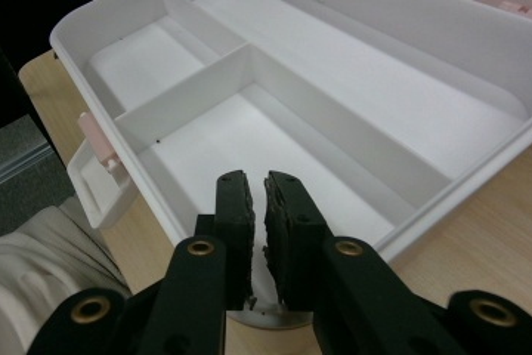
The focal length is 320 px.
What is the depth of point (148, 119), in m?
0.151
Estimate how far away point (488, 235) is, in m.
0.205
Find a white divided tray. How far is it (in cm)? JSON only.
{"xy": [367, 99], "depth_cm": 15.0}
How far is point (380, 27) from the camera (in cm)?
17.3
